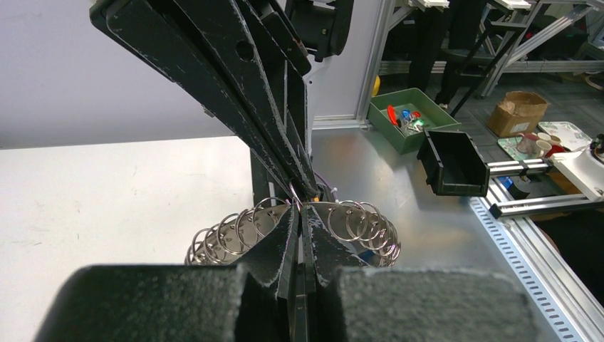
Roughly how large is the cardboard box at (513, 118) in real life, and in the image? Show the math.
Real size: about 39.4 cm
Endpoints: (501, 136), (532, 93)
Apparent size = sqrt((532 - 501)^2 + (136 - 93)^2) = 53 px
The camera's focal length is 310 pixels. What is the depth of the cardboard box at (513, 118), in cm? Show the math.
Depth = focal length * real size / apparent size = 310 * 39.4 / 53 = 230.5 cm
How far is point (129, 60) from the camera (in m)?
0.70
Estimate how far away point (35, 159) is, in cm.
72.7
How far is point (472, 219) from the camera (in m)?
0.70
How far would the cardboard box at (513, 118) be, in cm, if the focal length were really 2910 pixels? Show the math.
Depth = focal length * real size / apparent size = 2910 * 39.4 / 53 = 2163.3 cm
